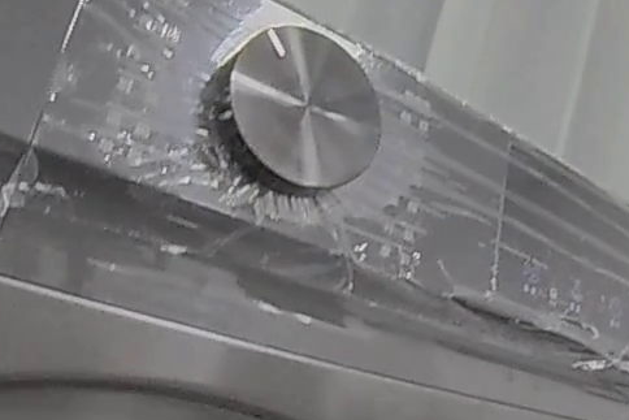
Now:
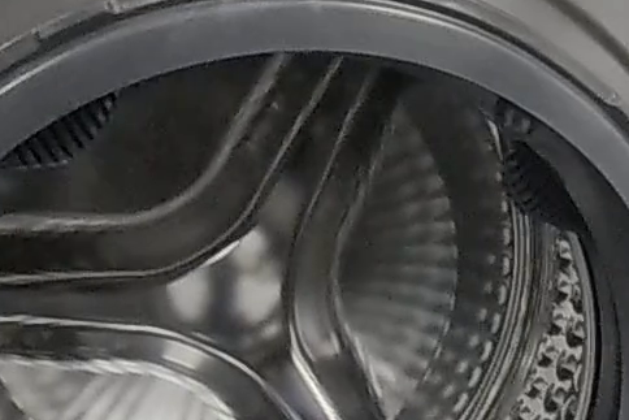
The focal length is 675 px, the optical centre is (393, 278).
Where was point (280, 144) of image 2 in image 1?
out of view
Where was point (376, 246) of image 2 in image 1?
out of view
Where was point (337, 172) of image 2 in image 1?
out of view
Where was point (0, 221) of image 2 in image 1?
out of view
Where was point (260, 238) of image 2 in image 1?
out of view
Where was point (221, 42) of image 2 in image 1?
out of view
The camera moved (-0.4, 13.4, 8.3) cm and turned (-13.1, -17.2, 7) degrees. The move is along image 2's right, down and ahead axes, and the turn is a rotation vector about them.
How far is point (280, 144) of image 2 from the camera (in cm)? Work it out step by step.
Same point in image 1: out of view, so can't triangulate
Depth ≈ 45.9 cm
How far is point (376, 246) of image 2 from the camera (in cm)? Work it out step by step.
Same point in image 1: out of view, so can't triangulate
Depth ≈ 52.4 cm
